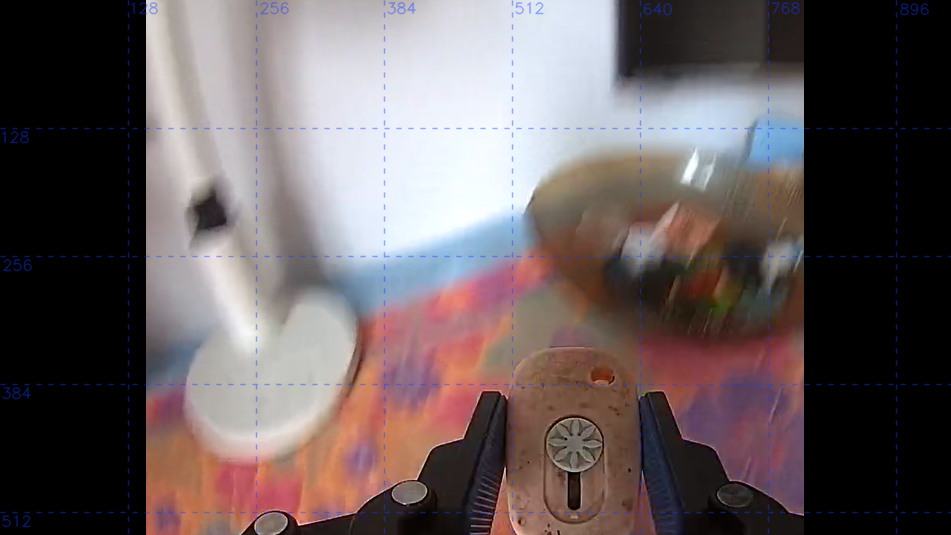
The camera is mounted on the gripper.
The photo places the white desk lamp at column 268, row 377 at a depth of 0.33 m.
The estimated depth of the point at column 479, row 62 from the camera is 0.42 m.
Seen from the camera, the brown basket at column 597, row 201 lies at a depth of 0.44 m.
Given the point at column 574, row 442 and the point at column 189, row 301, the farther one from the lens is the point at column 189, row 301.
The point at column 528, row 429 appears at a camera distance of 0.11 m.
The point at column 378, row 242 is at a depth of 0.47 m.
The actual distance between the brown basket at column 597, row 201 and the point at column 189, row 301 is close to 0.41 m.
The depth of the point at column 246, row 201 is 0.39 m.
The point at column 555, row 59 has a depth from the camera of 0.45 m.
